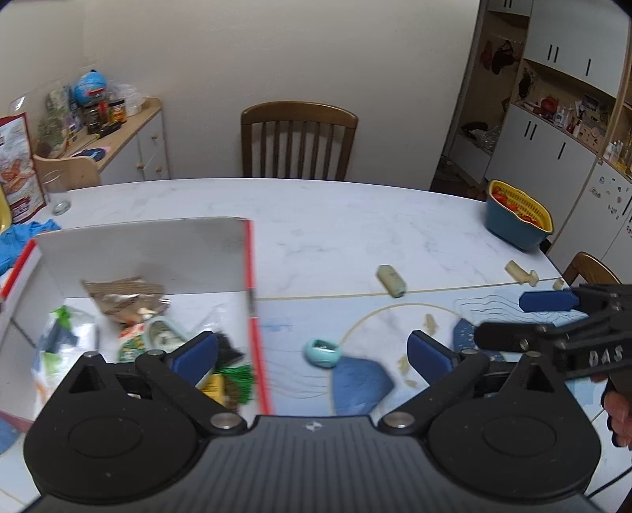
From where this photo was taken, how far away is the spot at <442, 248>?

48.5 centimetres

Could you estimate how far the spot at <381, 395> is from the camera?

28.2 centimetres

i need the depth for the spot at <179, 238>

29.1 centimetres

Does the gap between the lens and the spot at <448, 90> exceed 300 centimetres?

no

